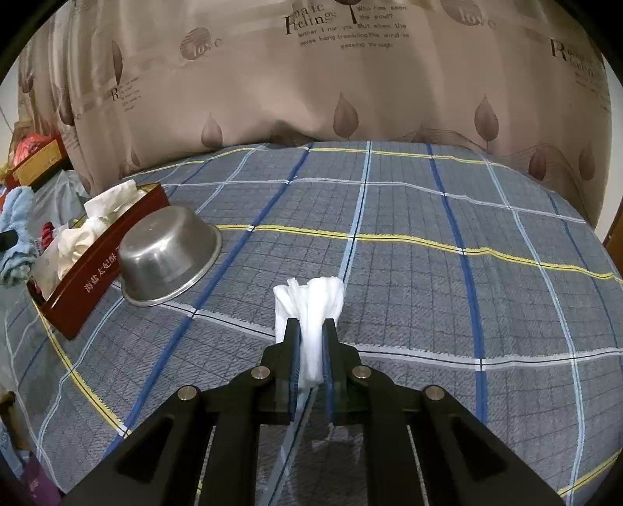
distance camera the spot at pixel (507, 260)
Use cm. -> around 17.3 centimeters
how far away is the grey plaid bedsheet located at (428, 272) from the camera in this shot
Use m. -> around 0.174 meters
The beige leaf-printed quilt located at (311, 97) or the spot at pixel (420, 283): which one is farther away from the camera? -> the beige leaf-printed quilt located at (311, 97)
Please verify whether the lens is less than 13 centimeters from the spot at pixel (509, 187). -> no
